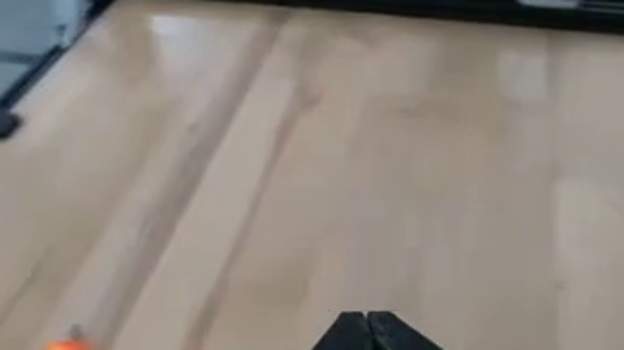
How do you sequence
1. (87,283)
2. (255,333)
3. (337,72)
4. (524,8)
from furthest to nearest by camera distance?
(524,8) > (337,72) > (87,283) > (255,333)

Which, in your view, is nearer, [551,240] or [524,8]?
[551,240]

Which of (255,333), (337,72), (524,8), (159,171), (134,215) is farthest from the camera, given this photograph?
(524,8)

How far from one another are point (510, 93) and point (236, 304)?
285mm

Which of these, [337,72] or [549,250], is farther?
[337,72]

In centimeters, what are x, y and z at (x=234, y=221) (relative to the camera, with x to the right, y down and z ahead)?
(-5.0, 3.1, 40.2)

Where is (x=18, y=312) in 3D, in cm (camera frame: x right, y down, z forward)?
(-17.0, 7.9, 35.0)

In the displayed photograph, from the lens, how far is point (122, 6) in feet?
2.08

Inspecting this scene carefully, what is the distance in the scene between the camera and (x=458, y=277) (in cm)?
36.2

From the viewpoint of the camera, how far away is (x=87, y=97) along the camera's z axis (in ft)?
1.69

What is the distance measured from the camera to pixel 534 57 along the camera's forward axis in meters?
0.54

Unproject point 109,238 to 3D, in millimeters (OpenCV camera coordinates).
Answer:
(-130, 41, 392)

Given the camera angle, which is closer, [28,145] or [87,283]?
[87,283]

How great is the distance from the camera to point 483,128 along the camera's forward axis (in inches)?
18.42

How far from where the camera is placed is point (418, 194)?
0.42m

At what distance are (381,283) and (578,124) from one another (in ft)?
0.71

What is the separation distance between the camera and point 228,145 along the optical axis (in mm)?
461

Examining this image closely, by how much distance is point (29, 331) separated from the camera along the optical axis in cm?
34.0

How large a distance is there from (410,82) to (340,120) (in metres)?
0.08

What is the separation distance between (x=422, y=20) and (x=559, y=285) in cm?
31.7

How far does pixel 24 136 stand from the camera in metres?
0.48

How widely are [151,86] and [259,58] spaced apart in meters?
0.10

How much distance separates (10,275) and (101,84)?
0.21 m
